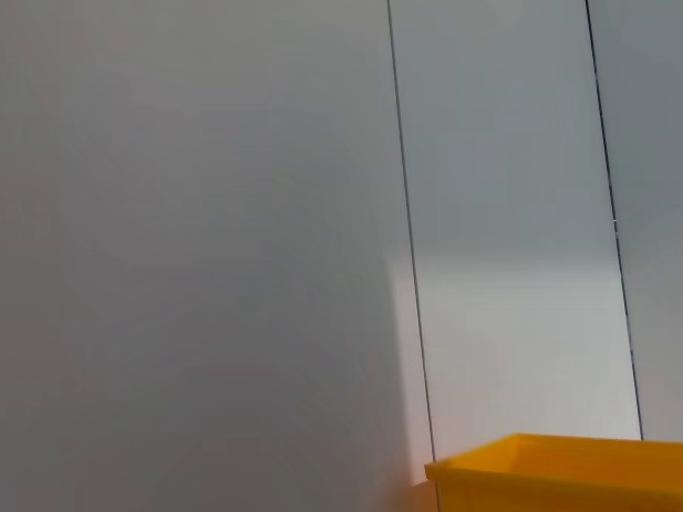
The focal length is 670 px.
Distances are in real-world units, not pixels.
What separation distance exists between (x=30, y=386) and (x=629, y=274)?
0.747 metres

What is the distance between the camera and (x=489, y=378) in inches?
25.99

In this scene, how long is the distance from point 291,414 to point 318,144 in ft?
0.700

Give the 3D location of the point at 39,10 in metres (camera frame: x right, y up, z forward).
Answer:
(-0.179, 0.146, 0.403)

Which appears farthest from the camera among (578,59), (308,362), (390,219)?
(578,59)

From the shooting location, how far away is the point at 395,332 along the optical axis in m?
0.577

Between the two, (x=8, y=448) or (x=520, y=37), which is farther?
(x=520, y=37)

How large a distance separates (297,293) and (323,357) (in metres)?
0.054

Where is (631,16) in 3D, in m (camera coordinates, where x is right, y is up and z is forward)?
(0.371, 0.308, 0.877)

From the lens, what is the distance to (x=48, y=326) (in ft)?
1.246

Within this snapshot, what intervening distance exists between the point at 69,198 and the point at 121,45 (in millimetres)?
110

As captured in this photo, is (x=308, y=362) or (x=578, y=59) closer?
(x=308, y=362)

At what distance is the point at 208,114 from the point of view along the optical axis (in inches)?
18.71

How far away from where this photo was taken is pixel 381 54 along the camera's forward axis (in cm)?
61.1

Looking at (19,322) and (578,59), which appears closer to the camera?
(19,322)

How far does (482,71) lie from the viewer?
72.1cm

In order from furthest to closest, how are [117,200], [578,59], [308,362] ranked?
[578,59], [308,362], [117,200]

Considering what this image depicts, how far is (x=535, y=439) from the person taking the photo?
0.599 metres

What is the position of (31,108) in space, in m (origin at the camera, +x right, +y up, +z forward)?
(-0.179, 0.085, 0.391)

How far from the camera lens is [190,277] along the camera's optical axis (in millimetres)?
446

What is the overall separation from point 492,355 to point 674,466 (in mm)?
191

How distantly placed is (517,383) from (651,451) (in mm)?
173

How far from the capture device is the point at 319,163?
54.2 cm
